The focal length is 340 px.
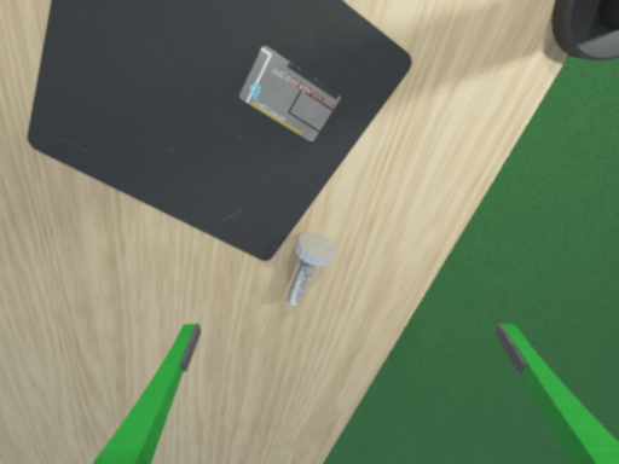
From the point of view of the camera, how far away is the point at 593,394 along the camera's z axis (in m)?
1.632

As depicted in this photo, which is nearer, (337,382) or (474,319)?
(337,382)

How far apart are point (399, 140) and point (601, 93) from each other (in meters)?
0.899

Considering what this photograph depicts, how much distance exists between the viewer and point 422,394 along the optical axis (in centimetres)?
164.8

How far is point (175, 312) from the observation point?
0.502m

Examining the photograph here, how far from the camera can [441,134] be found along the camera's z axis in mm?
353

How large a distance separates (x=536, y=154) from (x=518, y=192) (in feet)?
0.411

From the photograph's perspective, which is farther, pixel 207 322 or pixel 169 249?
pixel 207 322

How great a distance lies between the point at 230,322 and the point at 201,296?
0.063 m

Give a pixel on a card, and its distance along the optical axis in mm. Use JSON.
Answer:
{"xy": [288, 94], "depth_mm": 331}

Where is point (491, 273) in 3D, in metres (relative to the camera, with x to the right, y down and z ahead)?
(0.662, 0.152, 1.227)

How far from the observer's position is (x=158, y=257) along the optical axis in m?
0.446

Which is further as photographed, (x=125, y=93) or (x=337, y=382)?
(x=337, y=382)

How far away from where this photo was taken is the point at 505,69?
318 mm

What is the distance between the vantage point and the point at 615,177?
101.6 centimetres

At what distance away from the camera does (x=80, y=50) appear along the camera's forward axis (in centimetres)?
31.2

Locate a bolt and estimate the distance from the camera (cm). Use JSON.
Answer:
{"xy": [313, 254], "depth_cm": 38.3}

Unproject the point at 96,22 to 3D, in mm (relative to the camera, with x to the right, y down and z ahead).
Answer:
(-190, -187, 300)

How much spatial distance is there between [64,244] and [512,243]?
1.238 meters
